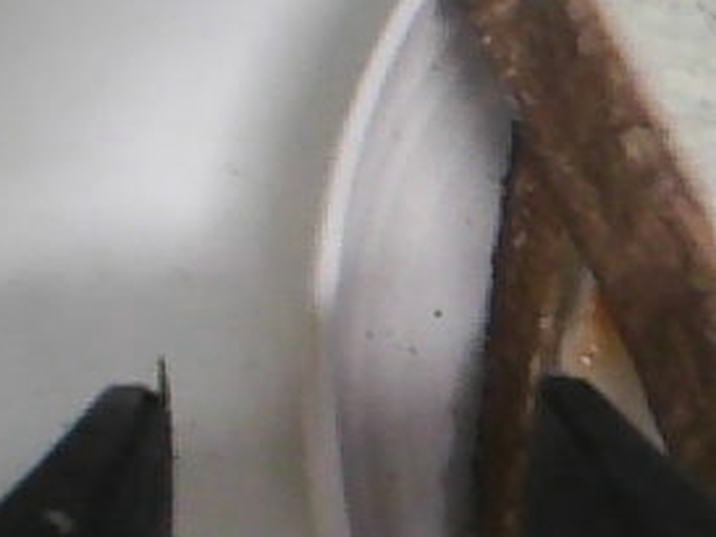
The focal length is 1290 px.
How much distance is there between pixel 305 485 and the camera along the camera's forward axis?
17.6 centimetres

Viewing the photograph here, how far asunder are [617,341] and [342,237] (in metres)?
0.04

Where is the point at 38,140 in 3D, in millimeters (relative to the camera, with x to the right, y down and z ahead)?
(-41, -16, 163)

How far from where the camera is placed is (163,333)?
0.17 meters

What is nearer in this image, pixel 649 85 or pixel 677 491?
pixel 677 491

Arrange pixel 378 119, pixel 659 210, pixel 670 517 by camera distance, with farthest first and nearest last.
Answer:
pixel 378 119 → pixel 659 210 → pixel 670 517

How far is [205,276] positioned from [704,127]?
0.07 m

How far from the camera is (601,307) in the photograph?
17.0 cm

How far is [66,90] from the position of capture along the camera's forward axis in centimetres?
16.6

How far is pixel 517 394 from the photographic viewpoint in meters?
0.18

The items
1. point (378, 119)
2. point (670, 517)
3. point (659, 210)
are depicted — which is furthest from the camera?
point (378, 119)

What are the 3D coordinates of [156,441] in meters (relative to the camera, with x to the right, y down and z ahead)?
(-0.016, 0.014, 0.106)

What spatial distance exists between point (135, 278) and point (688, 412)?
0.07m

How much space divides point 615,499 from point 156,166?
0.313ft

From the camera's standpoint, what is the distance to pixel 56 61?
166mm

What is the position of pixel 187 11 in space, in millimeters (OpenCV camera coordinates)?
(-24, -36, 177)

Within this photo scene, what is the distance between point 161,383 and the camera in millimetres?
166

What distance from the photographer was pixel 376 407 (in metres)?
0.18

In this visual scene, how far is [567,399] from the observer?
4.40 inches

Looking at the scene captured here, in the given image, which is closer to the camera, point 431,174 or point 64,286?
point 64,286

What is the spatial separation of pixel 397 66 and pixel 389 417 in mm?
51

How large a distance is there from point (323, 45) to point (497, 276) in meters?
0.04

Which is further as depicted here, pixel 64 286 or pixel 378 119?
pixel 378 119
